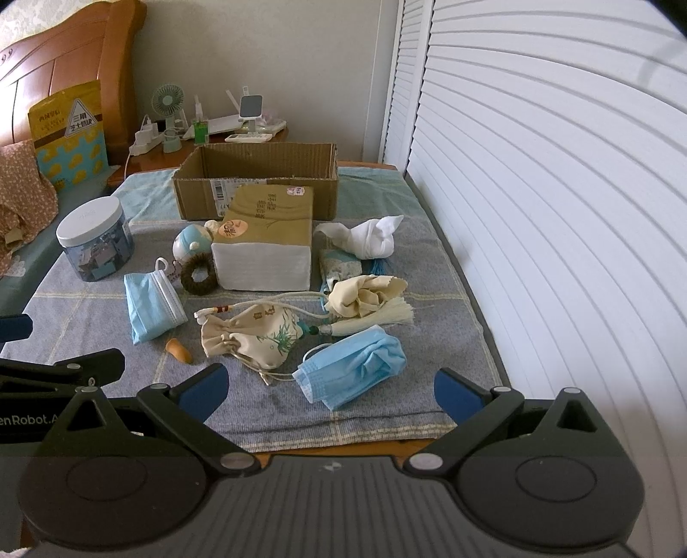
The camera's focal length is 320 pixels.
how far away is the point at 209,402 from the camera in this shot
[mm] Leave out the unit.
109
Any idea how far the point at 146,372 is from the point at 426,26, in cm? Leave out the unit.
67.9
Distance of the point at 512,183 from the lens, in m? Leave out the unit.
0.270
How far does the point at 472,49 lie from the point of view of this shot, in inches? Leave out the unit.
11.8
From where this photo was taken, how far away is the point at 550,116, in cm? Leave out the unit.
19.5
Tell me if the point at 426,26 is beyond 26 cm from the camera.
yes
